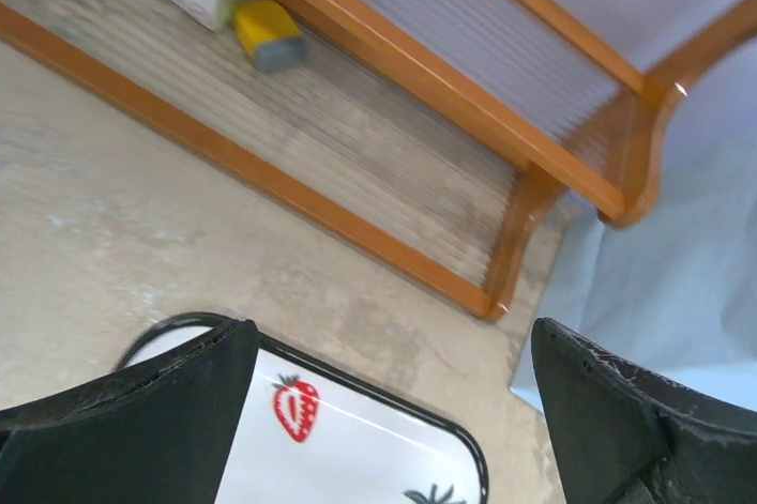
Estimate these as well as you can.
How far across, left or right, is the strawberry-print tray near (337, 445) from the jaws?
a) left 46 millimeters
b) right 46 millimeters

a

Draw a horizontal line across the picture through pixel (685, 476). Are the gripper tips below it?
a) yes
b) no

b

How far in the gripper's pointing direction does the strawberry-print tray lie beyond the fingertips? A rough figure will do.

30 millimeters

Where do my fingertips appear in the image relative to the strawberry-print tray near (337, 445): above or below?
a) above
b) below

a

